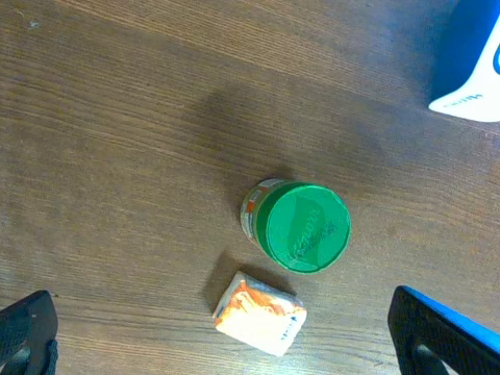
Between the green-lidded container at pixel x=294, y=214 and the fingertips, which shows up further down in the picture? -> the fingertips
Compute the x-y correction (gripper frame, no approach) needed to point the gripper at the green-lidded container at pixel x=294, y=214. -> 2.0in to the right / 2.0in down
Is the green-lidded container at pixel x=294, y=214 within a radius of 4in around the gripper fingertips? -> no
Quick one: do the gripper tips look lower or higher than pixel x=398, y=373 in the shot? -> higher
